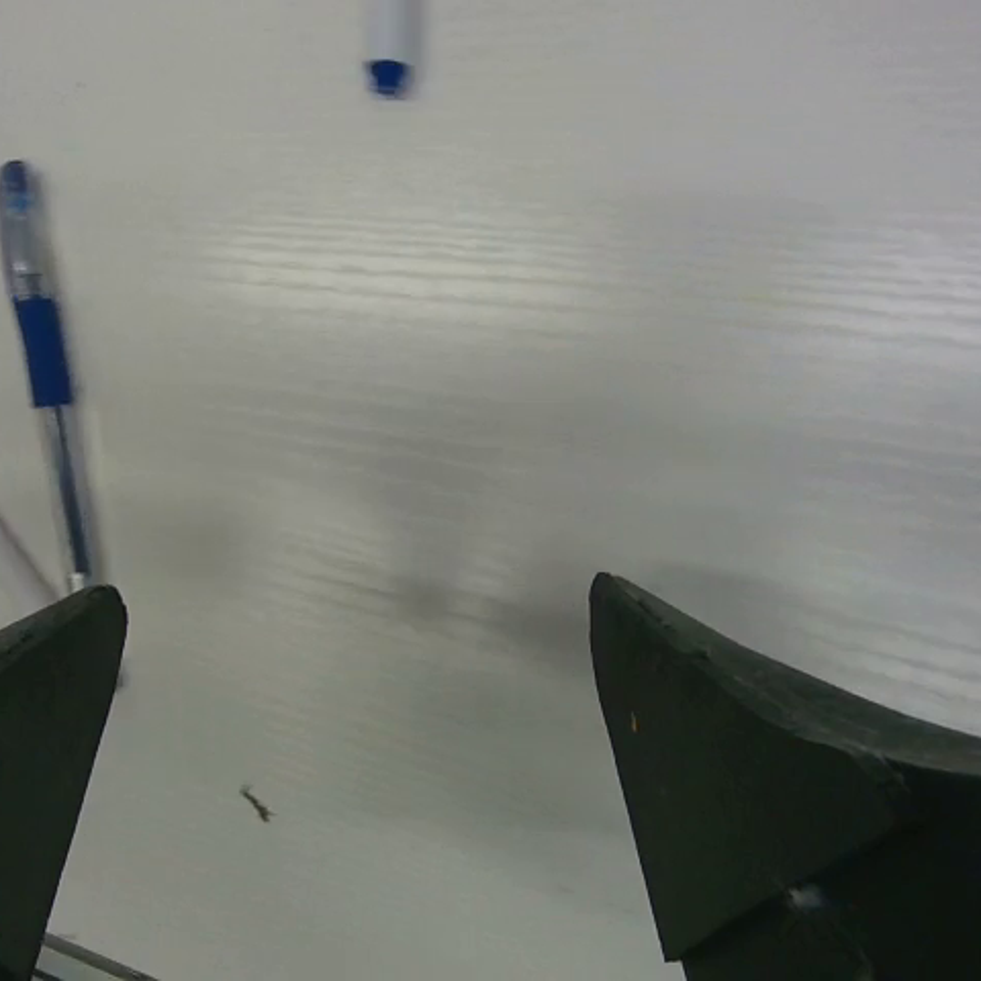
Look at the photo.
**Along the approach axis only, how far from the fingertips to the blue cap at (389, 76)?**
Approximately 106 millimeters.

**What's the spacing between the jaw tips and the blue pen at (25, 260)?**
Approximately 142 millimeters.

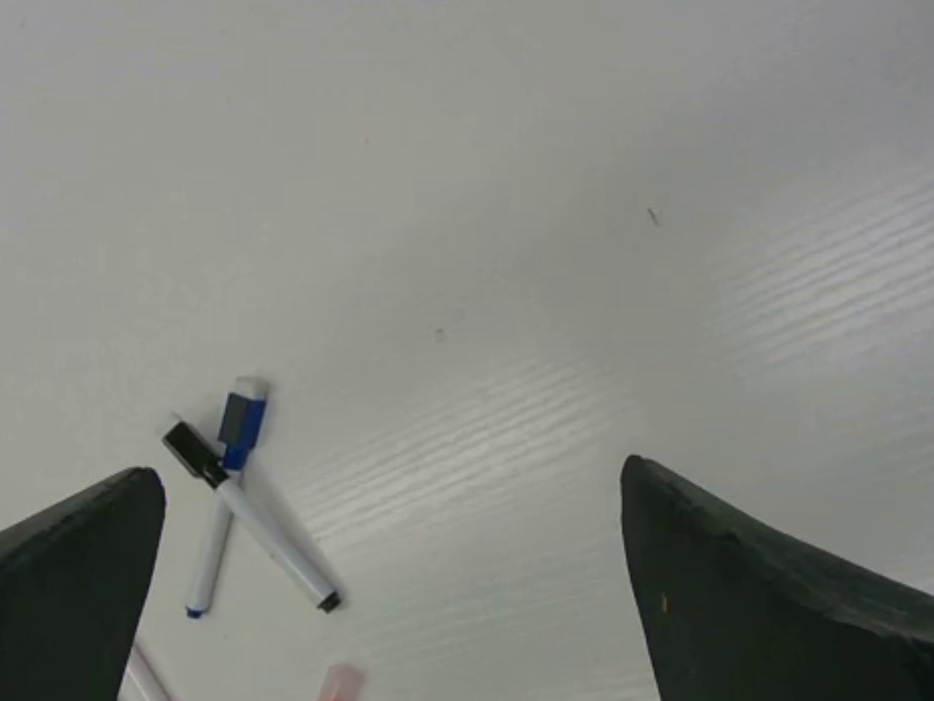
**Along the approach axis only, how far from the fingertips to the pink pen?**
Approximately 34 millimeters.

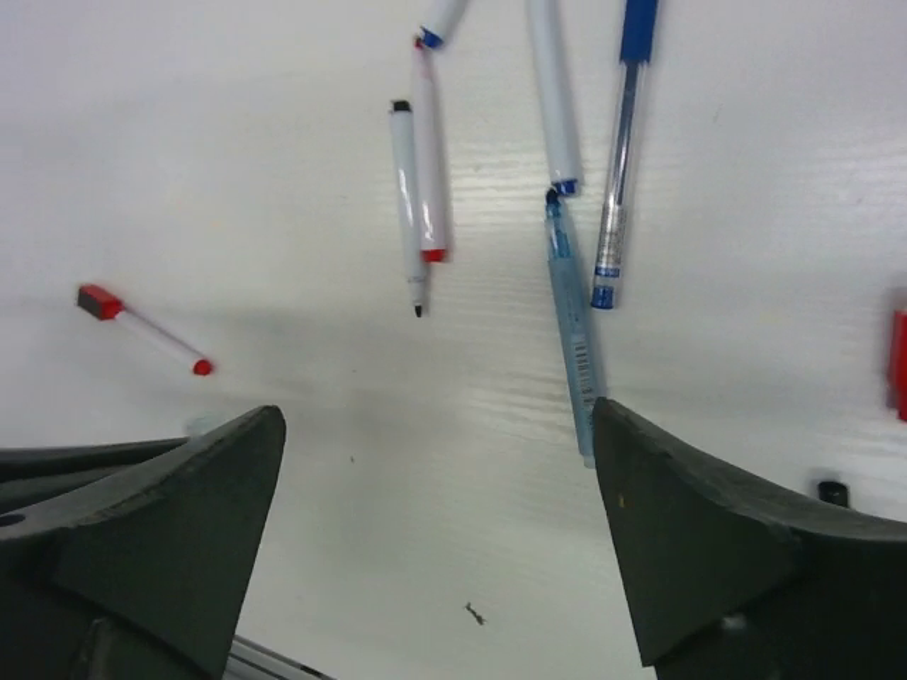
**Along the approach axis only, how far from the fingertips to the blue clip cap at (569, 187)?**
Approximately 96 millimeters.

